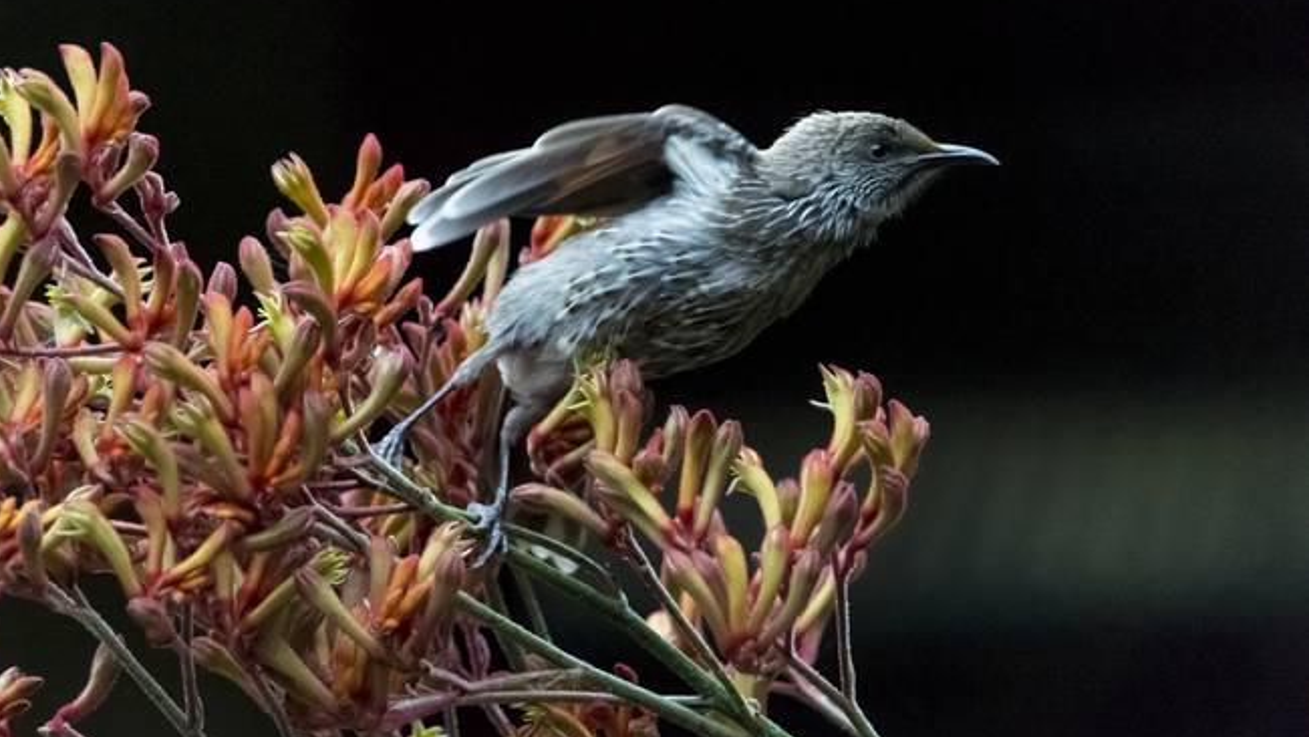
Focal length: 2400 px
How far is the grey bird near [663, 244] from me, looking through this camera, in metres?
The grey bird near [663, 244] sits about 0.622 m away.
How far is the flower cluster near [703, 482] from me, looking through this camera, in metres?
The flower cluster near [703, 482] sits about 0.534 m away.
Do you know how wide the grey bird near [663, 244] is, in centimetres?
Roughly 6.9 cm.
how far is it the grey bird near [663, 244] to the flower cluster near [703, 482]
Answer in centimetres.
Close to 10.5 cm.
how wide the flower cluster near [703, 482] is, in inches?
It's about 3.1 in across.
